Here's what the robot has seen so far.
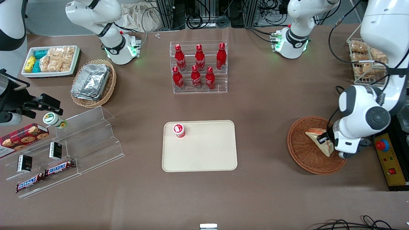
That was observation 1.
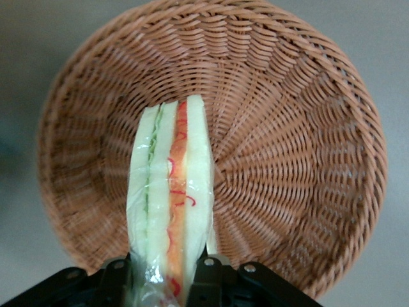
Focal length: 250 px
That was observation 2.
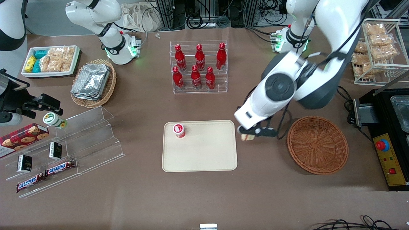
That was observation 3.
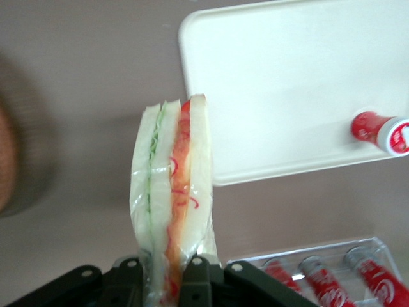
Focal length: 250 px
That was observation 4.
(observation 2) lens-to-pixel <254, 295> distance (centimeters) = 9.9
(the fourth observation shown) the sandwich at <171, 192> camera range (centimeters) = 13.6
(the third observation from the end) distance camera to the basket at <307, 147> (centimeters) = 23.5
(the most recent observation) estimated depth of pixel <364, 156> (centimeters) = 43.5
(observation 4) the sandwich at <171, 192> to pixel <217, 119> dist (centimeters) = 27.4
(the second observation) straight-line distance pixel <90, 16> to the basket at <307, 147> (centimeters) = 24.2
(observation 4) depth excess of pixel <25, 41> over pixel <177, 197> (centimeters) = 21.1
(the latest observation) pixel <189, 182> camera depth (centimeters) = 14.0
